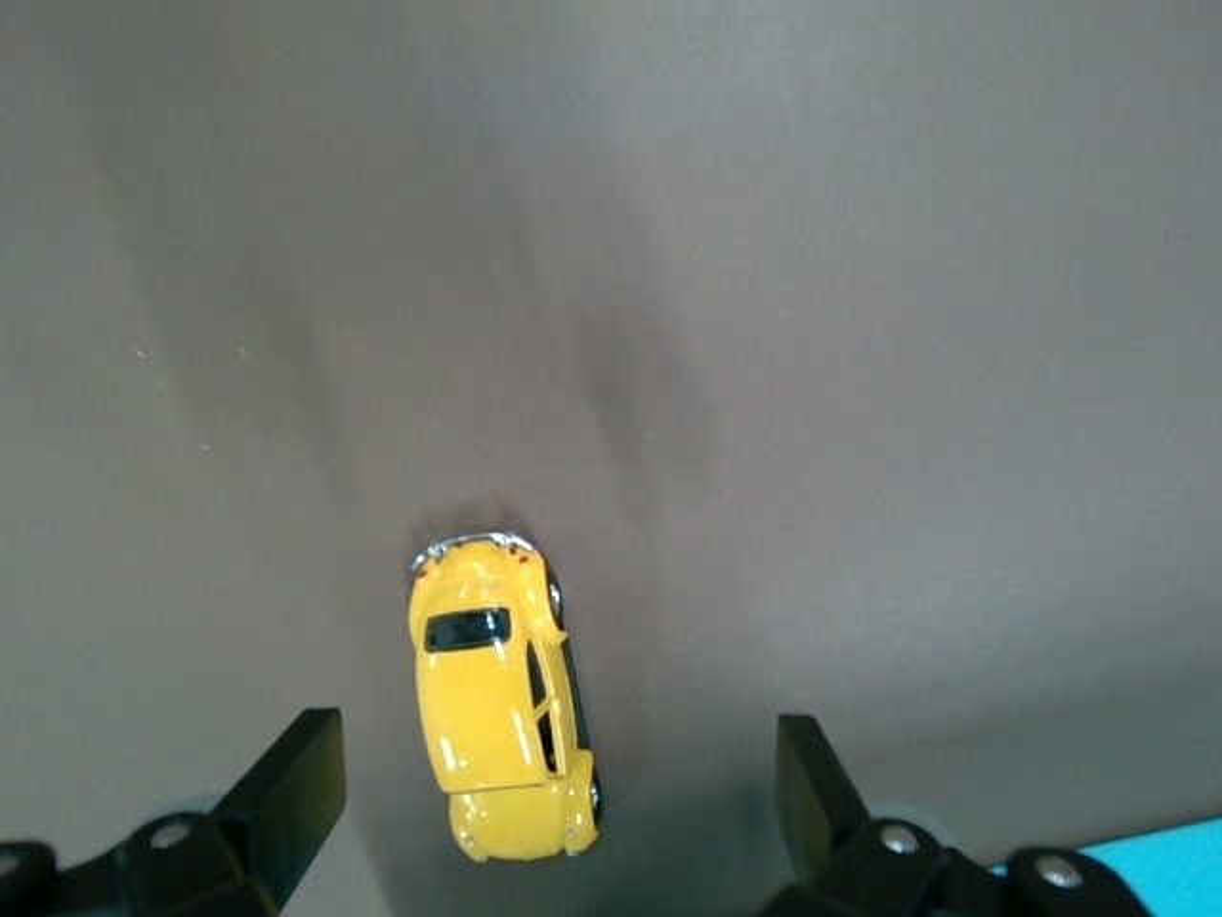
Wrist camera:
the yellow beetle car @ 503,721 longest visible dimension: 10.6 cm
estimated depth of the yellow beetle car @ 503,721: 21.7 cm
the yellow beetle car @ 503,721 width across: 5.0 cm
